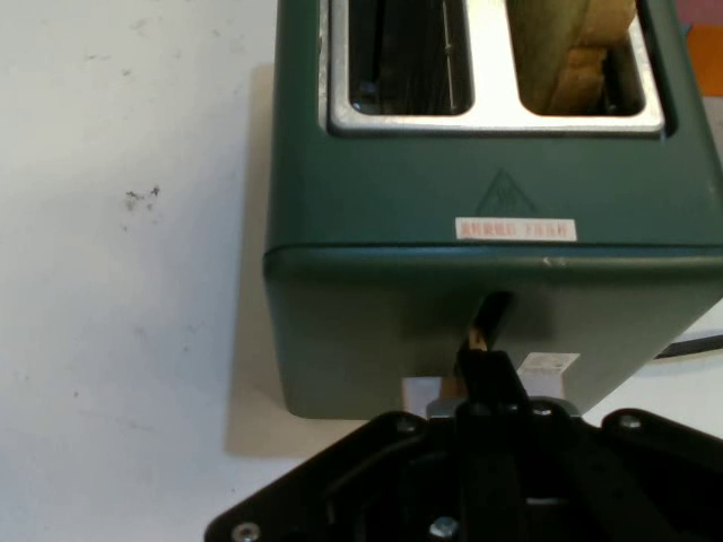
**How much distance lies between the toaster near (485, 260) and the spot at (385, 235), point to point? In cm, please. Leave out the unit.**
2.6

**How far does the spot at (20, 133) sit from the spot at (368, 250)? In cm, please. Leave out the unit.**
29.2

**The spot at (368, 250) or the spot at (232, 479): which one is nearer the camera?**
spot at (368, 250)

